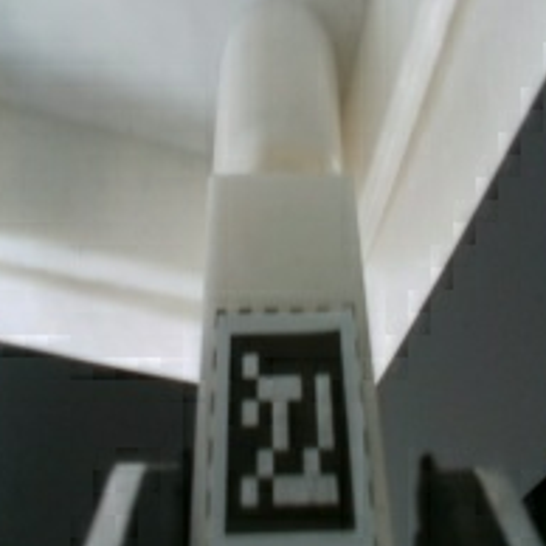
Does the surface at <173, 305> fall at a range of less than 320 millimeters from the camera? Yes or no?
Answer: yes
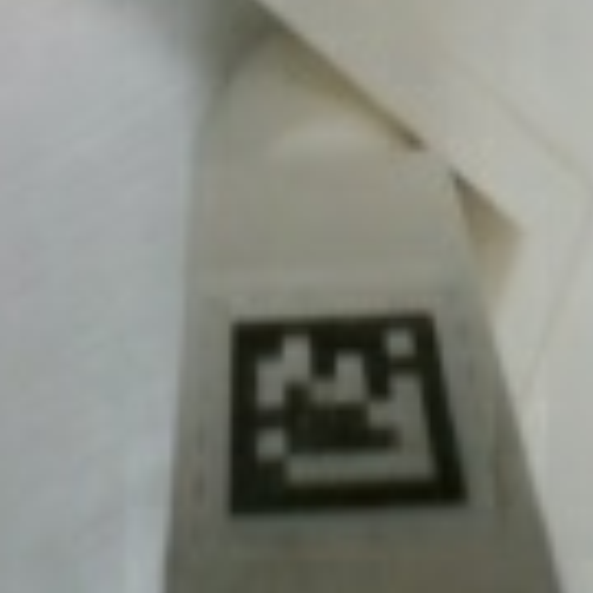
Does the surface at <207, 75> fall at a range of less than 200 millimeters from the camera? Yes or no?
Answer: yes
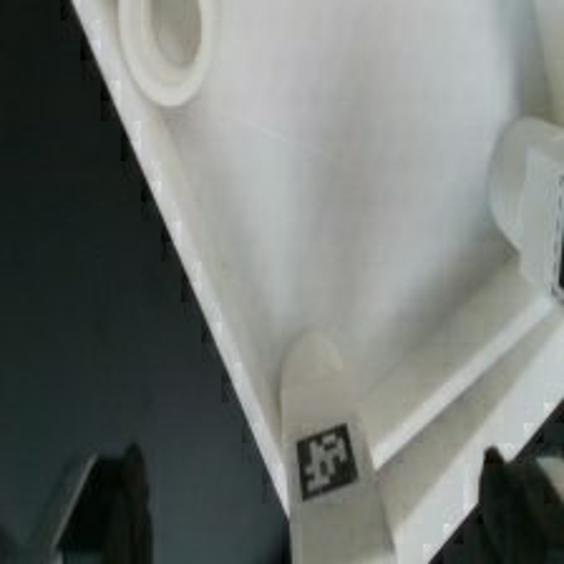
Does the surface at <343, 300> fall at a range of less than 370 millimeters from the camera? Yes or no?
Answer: yes
